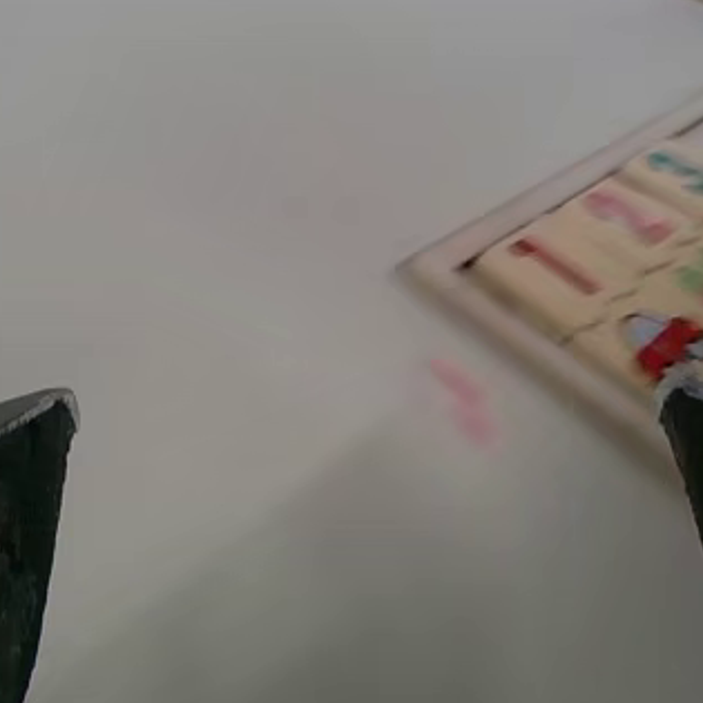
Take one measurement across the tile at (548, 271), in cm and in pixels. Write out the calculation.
Physical size ≈ 2.8 cm
Edges: (505, 239), (601, 311)
Size in the image = √((601 − 505)² + (311 − 239)²) = 120 px
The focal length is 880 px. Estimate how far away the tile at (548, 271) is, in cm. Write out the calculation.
Distance from the camera = focal length × physical size ÷ size in the image = 880 × 2.8 ÷ 120 = 20.5 cm
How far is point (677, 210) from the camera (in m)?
0.230
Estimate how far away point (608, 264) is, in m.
0.205
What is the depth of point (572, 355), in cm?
18.1
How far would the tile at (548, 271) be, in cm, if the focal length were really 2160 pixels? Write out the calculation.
Distance from the camera = focal length × physical size ÷ size in the image = 2160 × 2.8 ÷ 120 = 50.4 cm
